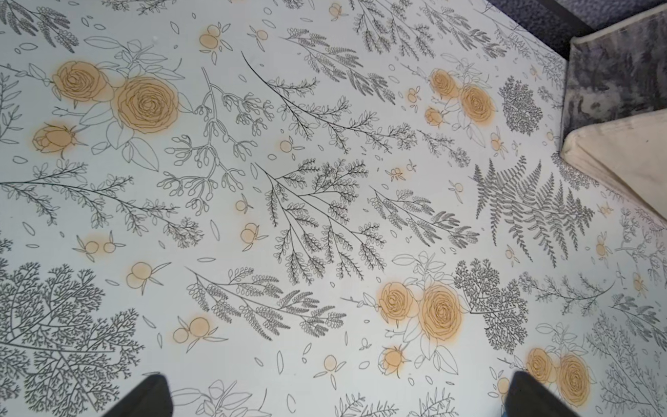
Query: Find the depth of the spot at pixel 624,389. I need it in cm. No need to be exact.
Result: 33 cm
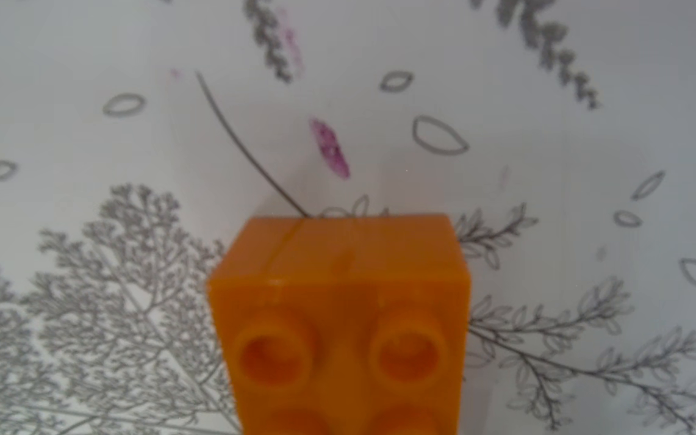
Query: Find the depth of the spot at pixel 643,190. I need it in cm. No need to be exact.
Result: 6 cm
